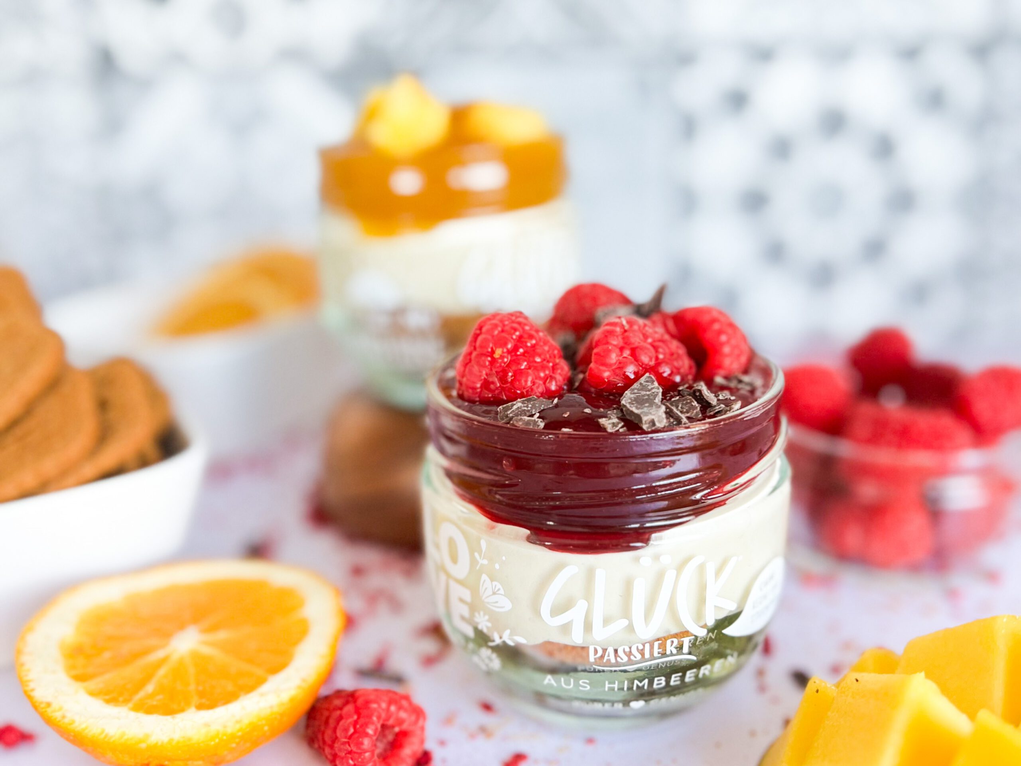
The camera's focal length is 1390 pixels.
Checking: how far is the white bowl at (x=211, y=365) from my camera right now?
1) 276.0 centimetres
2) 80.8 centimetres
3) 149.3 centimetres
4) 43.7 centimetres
4) 43.7 centimetres
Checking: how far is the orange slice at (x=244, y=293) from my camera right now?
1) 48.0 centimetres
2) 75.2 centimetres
1) 48.0 centimetres
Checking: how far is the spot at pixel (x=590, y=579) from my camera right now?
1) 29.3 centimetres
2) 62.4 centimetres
1) 29.3 centimetres
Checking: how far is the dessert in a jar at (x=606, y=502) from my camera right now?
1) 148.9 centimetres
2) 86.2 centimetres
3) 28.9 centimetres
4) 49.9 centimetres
3) 28.9 centimetres
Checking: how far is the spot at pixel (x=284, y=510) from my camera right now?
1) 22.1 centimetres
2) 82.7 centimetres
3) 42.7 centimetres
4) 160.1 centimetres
3) 42.7 centimetres
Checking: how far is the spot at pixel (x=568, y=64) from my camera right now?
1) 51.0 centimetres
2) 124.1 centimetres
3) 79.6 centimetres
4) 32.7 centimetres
1) 51.0 centimetres
